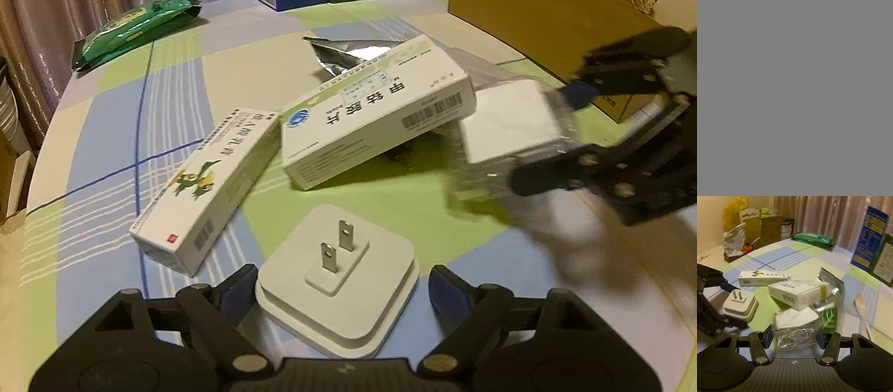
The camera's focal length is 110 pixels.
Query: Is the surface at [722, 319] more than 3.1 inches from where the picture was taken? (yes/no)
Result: Yes
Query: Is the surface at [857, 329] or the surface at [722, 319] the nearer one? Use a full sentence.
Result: Of the surface at [857, 329] and the surface at [722, 319], the camera is closer to the surface at [722, 319].
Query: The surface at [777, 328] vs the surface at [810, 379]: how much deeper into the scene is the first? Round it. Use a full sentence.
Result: The extra depth of the surface at [777, 328] over the surface at [810, 379] is 3 inches.
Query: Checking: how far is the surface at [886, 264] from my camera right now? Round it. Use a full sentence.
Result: Relative to the camera, the surface at [886, 264] sits at a depth of 13 inches.
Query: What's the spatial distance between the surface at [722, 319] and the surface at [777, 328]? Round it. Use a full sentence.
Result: The Euclidean distance from the surface at [722, 319] to the surface at [777, 328] measures 3 inches.
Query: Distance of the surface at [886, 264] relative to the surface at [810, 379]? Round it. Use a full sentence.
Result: Taking depth into account, the surface at [810, 379] and the surface at [886, 264] are 19 inches apart.
